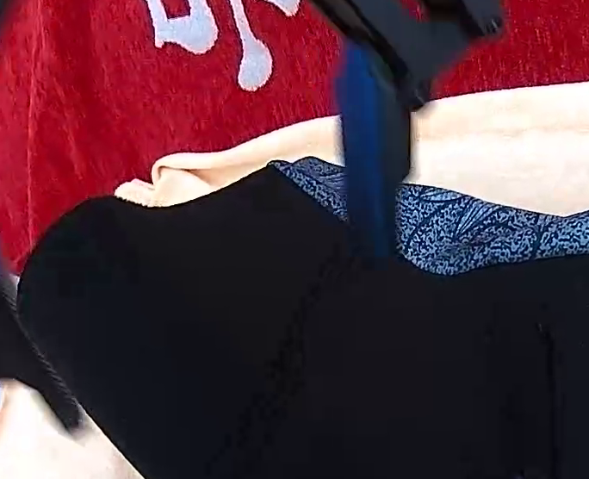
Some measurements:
Camera distance of the point at (x=528, y=71) in cm? about 26.3 cm
How far does the point at (x=528, y=265) lie from the point of view of this shot in cm? about 16.3 cm
Not the pixel distance, the real one: how far is the point at (x=528, y=265) from the point at (x=493, y=464) in cm? about 8.0 cm
Which is farther from the spot the photo was taken from, the point at (x=458, y=253) or the point at (x=29, y=77)? the point at (x=29, y=77)
From the camera, how far is the point at (x=493, y=464) in cm? about 10.3 cm
